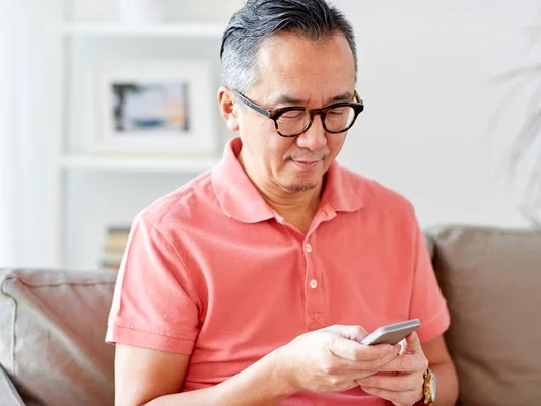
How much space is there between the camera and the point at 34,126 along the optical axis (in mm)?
2465

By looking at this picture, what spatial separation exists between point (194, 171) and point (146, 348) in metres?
1.44

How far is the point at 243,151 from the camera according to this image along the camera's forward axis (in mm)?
1612

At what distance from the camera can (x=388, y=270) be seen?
1.61 m

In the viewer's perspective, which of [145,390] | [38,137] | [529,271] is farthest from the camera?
[38,137]

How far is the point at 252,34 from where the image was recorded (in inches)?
56.0

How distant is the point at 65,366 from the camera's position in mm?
1565

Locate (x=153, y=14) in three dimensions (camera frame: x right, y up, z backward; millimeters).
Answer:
(-374, 604, -2618)

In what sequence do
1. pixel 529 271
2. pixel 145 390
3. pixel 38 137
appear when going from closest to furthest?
pixel 145 390, pixel 529 271, pixel 38 137

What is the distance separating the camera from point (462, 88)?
2.81 meters

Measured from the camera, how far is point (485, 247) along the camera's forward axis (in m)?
1.86

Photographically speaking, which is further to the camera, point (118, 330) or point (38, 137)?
point (38, 137)

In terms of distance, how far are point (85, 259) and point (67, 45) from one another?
0.76 m

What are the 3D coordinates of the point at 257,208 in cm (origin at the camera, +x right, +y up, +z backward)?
(-2, -1, -153)

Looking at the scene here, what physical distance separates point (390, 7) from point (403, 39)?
0.38 ft

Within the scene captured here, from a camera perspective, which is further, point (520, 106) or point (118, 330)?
point (520, 106)

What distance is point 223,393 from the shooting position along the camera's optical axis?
138 cm

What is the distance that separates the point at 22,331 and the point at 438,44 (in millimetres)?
1792

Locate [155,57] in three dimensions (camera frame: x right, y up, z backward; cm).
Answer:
(-40, 51, -284)

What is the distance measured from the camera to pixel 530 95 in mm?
2808

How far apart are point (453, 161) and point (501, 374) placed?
119cm

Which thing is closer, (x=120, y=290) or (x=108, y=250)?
(x=120, y=290)

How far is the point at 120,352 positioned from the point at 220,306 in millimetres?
194
